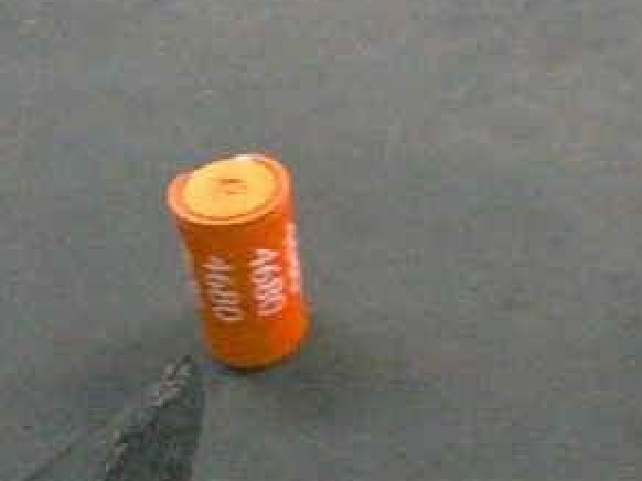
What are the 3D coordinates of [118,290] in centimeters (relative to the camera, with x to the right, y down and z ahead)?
(-9.2, 2.2, 42.8)

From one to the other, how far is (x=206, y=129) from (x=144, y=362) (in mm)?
193

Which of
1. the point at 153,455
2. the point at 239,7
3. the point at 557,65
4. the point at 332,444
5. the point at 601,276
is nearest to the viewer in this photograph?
the point at 153,455

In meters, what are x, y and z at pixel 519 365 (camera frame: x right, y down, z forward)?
(0.083, 0.053, 0.368)

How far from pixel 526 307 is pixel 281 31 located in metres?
0.334

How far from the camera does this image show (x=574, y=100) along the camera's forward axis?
546 millimetres

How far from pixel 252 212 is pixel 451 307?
0.113 meters

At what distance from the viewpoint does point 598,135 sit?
0.509 m

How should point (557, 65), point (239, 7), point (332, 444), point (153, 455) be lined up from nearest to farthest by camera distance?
point (153, 455)
point (332, 444)
point (557, 65)
point (239, 7)

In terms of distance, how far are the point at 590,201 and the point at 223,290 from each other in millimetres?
211

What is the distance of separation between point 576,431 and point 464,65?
0.318 meters

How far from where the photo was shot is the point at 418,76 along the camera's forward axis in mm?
582

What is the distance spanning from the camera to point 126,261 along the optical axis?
44.4 cm

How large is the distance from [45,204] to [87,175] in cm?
3.0

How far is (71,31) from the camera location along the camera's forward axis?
0.667 m

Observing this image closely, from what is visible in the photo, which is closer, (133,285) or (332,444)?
(332,444)

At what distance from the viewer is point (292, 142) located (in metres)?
0.524

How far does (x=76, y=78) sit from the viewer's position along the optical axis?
0.607 metres

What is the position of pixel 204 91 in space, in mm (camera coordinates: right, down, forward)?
(-73, -95, 580)

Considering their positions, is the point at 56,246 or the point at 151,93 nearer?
the point at 56,246

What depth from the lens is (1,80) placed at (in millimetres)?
609

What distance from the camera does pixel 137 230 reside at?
1.522 ft

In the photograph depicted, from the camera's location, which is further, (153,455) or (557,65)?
(557,65)
